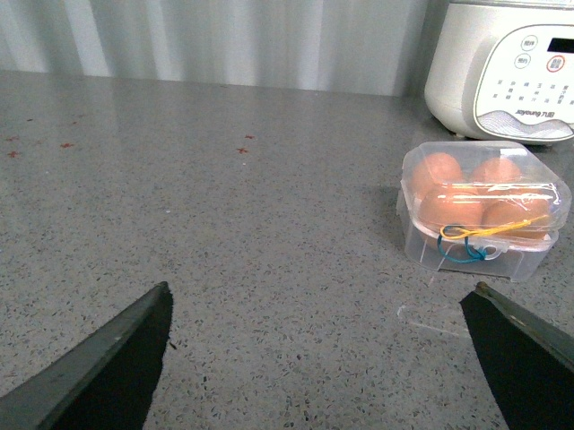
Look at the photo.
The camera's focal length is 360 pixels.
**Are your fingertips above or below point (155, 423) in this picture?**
above

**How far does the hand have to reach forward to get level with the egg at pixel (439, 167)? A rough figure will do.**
19 centimetres

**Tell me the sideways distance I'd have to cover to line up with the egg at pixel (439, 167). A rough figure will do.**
11 centimetres to the right

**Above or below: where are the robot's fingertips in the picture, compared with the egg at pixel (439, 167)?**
below

